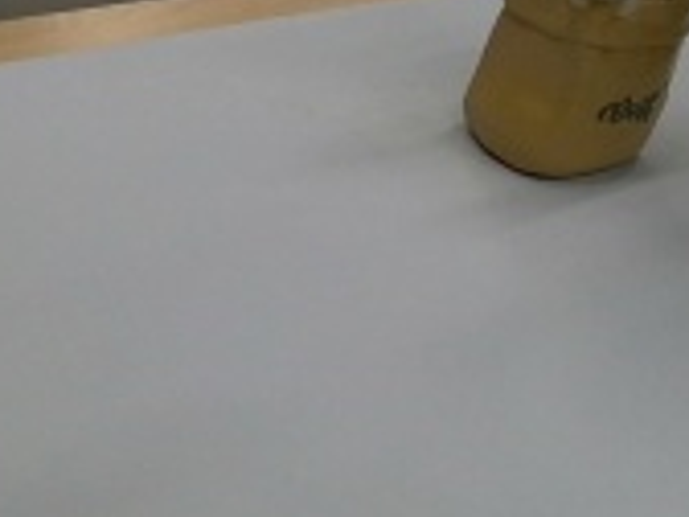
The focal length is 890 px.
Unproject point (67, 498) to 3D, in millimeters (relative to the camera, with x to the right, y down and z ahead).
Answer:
(-74, 64, 226)

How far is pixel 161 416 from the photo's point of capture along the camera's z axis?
0.256m

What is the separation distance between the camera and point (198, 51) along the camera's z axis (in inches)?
18.13

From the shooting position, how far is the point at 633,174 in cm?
41.0

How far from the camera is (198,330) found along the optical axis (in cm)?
28.8

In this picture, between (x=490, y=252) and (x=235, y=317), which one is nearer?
(x=235, y=317)

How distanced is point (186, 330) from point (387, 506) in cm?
9.0

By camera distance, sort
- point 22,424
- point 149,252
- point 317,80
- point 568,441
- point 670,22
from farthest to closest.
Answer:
point 317,80 > point 670,22 > point 149,252 > point 568,441 > point 22,424

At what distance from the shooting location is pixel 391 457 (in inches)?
10.04

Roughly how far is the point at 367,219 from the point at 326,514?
0.476 ft

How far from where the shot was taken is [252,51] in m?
0.465

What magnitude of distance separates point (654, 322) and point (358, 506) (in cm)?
14.2

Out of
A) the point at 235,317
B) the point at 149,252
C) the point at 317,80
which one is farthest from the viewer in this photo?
the point at 317,80

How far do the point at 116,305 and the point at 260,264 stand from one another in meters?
0.055

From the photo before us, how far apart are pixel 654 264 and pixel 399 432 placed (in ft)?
0.473

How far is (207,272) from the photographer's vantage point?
313 millimetres

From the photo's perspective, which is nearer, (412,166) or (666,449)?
(666,449)

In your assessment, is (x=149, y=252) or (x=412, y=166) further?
(x=412, y=166)

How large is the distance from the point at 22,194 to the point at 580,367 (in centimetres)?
21.3

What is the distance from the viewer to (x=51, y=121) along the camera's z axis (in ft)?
1.260

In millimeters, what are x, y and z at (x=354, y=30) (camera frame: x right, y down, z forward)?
(4, -124, 503)

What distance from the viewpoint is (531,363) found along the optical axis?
298 millimetres

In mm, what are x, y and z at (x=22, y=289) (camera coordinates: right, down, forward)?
(-109, 10, 292)
